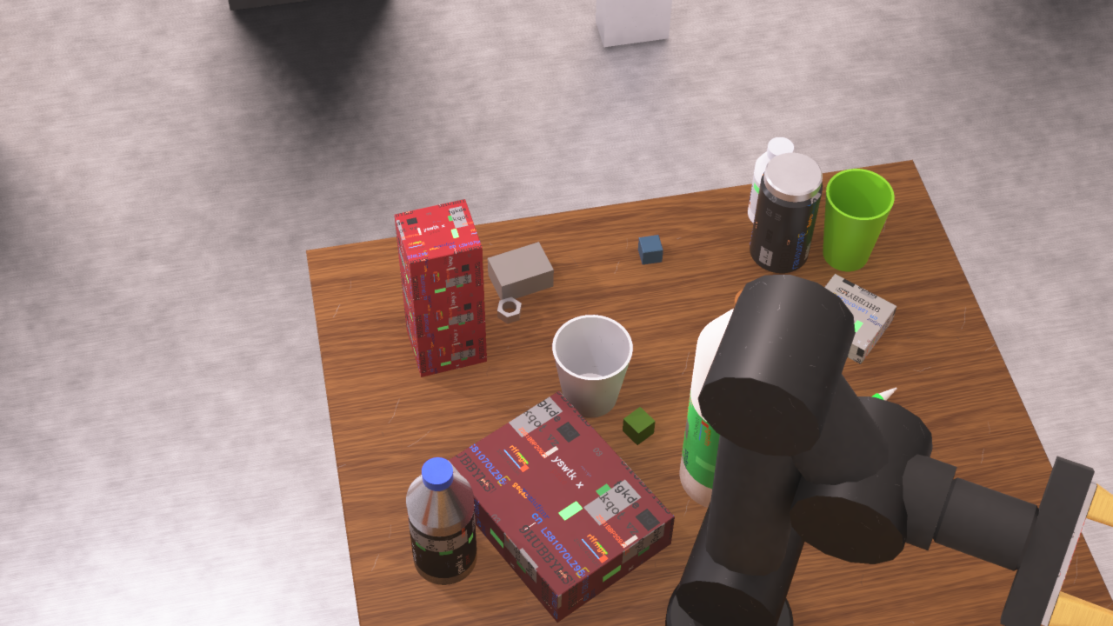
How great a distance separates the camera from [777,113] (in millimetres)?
3267

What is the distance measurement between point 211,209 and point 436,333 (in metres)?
1.464

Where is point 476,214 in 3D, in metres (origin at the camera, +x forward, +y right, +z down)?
(3.097, -0.154, -0.190)

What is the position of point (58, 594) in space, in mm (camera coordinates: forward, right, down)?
(2604, -808, 456)

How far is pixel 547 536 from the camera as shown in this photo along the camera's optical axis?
1.625 metres

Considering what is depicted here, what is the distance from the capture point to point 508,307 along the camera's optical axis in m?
1.870

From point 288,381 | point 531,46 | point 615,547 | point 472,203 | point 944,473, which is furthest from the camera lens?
point 531,46

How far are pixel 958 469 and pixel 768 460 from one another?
52.8cm

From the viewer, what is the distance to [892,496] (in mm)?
1299

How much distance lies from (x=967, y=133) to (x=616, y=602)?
1.887 metres

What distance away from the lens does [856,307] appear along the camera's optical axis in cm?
184.1

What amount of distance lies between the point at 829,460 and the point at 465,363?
2.061 ft

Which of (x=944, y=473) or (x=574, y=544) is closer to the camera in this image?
(x=944, y=473)

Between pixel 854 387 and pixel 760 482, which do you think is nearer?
pixel 760 482

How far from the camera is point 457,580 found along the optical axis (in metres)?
1.655

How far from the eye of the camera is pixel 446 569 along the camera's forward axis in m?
1.628

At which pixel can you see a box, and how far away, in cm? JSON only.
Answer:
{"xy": [562, 505], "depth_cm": 164.7}

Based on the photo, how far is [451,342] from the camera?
5.822ft

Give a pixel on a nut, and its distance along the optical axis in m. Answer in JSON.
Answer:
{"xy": [509, 304], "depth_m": 1.866}
